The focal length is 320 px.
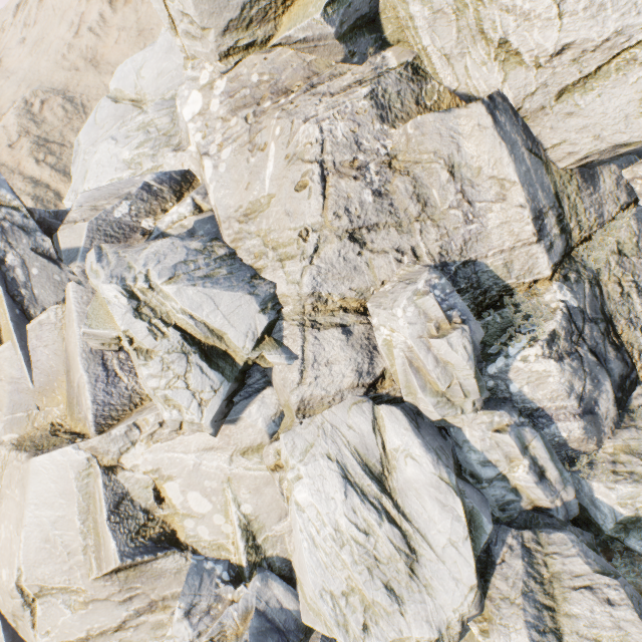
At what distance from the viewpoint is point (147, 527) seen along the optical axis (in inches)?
385

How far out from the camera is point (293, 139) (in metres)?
9.75

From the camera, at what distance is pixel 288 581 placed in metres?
9.59

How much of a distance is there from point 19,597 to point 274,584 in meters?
8.00

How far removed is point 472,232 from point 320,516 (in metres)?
9.04

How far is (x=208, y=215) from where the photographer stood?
35.6 feet

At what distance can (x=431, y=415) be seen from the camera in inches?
353

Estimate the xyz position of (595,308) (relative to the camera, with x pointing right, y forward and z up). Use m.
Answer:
(8.38, 9.80, 0.38)

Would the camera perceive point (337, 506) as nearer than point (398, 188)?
Yes

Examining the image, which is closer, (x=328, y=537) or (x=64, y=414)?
(x=328, y=537)

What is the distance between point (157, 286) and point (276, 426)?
536 centimetres

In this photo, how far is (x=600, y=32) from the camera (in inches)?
300

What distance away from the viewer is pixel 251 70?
1056cm

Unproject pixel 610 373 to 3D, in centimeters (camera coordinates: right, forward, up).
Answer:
(883, 979, -161)

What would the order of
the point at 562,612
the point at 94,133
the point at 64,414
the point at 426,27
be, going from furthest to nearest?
the point at 94,133
the point at 64,414
the point at 426,27
the point at 562,612

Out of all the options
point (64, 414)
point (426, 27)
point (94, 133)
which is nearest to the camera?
point (426, 27)

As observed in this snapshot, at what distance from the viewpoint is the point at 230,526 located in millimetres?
9750

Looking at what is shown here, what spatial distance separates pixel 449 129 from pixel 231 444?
11245mm

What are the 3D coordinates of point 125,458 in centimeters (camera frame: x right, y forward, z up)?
(-603, 992, -426)

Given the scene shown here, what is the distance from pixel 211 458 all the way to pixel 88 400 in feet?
14.2

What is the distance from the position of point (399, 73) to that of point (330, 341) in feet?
27.1

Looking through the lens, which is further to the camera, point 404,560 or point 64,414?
point 64,414

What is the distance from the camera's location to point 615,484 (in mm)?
8625
